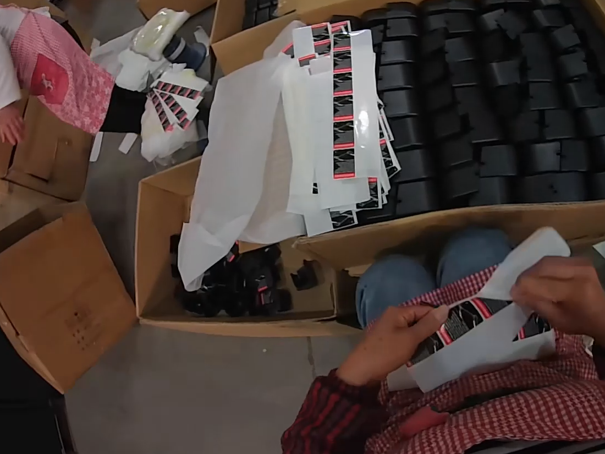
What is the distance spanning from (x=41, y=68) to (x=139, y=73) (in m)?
0.81

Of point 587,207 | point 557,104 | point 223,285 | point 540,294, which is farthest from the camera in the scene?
point 223,285

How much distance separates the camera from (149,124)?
104.3 cm

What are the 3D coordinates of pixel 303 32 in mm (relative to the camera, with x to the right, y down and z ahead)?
(-2, -402, 619)

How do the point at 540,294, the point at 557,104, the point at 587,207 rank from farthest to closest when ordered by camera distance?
the point at 557,104 > the point at 587,207 > the point at 540,294

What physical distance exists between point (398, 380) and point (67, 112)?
128.7cm

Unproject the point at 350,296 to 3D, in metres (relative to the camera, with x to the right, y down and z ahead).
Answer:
(0.098, 0.146, 0.691)

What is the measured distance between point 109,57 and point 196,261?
1.71 m

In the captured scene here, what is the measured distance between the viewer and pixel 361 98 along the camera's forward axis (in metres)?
0.54

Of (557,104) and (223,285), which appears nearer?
(557,104)

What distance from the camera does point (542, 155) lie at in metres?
0.42

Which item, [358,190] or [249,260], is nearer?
[358,190]

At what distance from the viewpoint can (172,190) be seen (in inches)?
43.61

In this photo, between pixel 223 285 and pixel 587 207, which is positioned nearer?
pixel 587 207

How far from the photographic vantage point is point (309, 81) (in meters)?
0.58

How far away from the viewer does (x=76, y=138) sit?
152.3 centimetres

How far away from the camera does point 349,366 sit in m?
0.33

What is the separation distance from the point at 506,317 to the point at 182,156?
107.5 cm

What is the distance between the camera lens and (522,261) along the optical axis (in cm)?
32.0

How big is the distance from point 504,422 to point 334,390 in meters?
0.17

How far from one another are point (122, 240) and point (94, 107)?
725mm

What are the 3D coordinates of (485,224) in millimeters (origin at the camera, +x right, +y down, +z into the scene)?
(271, 1, 453)

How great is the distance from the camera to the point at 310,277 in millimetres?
993
